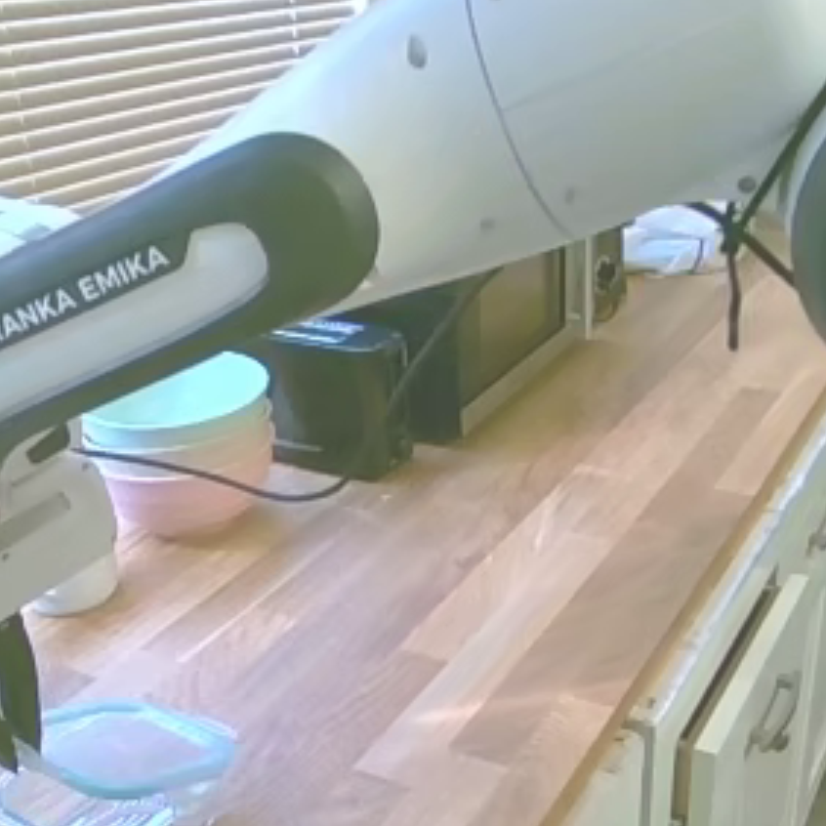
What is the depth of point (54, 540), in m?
0.657
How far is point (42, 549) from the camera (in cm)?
65.2
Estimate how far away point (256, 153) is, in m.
0.376
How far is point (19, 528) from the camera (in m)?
0.639
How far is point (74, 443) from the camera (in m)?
0.638
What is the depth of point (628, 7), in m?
0.355
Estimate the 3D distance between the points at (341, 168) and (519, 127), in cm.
6.0
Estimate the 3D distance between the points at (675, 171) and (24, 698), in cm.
47.8
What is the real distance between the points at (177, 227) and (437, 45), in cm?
10.4
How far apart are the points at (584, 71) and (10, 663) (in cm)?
46.5
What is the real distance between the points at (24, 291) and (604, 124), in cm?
20.3
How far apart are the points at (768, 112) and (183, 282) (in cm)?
19.9
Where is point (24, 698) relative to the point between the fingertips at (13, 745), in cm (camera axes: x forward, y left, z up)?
-1.5, -1.2, 3.1
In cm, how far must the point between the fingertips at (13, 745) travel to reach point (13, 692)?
4.2
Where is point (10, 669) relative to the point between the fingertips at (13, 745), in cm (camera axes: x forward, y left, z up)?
-2.8, -0.7, 4.9
